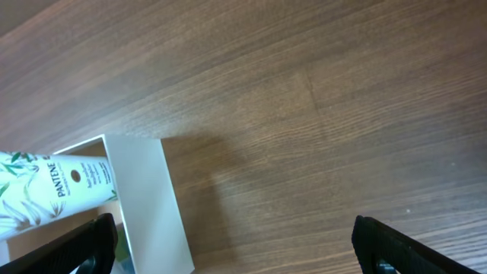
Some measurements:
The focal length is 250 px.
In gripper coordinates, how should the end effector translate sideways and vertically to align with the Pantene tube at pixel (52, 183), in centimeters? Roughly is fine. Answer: left by 16, then down by 5
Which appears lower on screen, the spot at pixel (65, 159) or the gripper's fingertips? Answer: the gripper's fingertips
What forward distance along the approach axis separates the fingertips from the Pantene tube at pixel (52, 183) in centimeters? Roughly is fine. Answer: 10
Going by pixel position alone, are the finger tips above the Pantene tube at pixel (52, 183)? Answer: no
